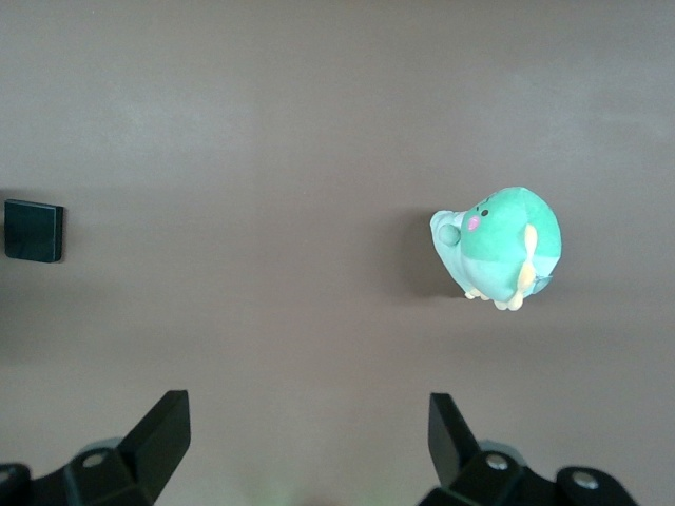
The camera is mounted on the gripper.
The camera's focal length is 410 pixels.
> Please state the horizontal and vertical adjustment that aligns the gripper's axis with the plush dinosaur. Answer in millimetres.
right: 179 mm and up: 37 mm
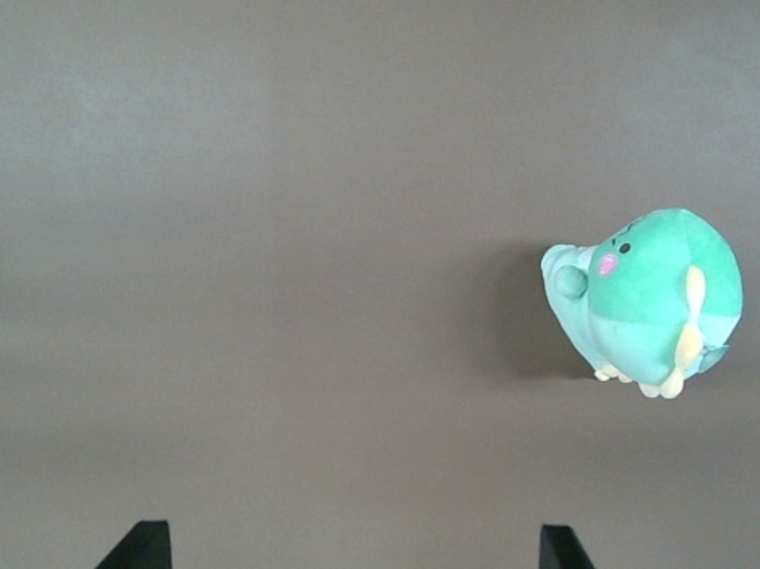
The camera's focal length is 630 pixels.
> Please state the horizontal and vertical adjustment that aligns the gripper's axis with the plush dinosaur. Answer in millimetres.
right: 179 mm and up: 37 mm
